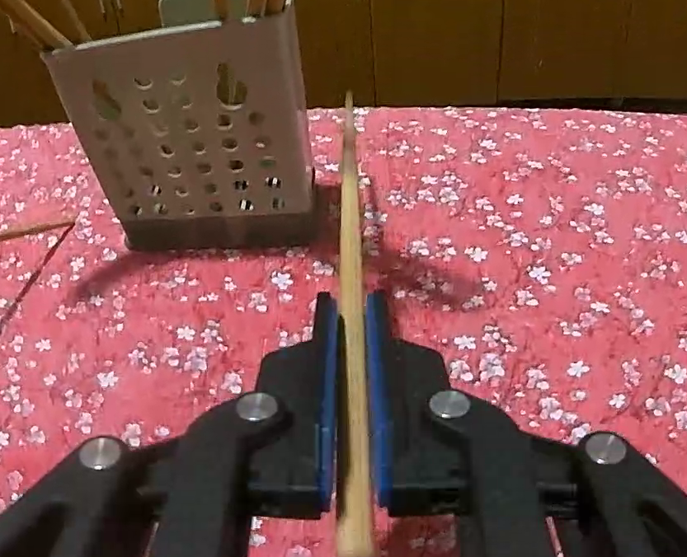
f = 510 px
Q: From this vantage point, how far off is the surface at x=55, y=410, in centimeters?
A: 23.2 cm.
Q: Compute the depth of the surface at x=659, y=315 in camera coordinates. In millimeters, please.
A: 240 mm.
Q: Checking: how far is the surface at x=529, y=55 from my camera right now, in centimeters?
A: 131.2 cm.
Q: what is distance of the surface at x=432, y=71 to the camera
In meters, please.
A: 1.371 m.
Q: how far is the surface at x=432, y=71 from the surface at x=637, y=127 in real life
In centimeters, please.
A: 111.7 cm.
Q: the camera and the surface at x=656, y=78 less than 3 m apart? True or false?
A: True.
